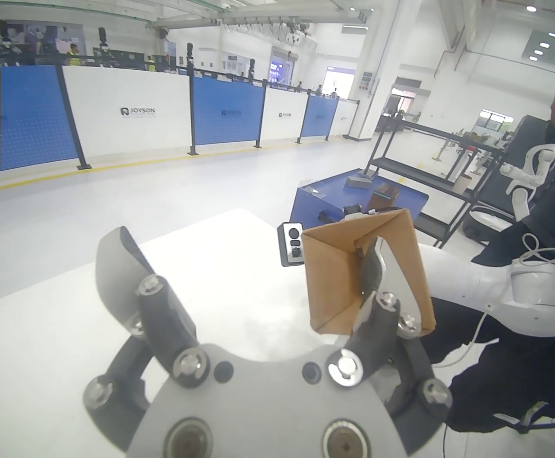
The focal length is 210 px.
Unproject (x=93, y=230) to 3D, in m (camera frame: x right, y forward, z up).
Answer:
(-1.481, 1.680, -0.010)

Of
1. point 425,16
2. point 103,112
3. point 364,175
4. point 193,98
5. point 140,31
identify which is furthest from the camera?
point 425,16

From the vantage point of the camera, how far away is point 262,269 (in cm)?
64.2

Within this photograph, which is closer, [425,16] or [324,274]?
[324,274]

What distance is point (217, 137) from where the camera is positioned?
358.7 cm

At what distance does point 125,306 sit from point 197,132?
3777 mm

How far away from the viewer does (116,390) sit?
6.2cm

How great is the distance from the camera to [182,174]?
110.22 inches

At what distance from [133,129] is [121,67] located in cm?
70.5

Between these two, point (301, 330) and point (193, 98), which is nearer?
point (301, 330)

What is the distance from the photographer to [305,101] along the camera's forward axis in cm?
444.7

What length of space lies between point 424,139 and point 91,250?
744.7 cm

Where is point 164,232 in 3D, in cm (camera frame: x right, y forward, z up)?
(-90.7, 178.1, -3.2)

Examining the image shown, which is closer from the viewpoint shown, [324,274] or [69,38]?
[324,274]

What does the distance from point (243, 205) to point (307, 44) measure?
6227 mm

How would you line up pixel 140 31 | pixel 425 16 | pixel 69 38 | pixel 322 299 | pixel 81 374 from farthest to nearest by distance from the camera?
pixel 425 16 > pixel 140 31 > pixel 69 38 > pixel 81 374 > pixel 322 299

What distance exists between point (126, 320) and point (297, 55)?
25.228 ft

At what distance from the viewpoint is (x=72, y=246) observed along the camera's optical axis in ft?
4.93

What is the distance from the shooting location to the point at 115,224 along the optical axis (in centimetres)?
178.6

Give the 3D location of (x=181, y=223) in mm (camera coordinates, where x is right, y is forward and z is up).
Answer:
(-832, 1938, 51)

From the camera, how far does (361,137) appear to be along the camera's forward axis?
5957 millimetres

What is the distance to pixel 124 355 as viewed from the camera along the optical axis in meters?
0.07

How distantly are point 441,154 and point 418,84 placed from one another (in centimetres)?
253.8
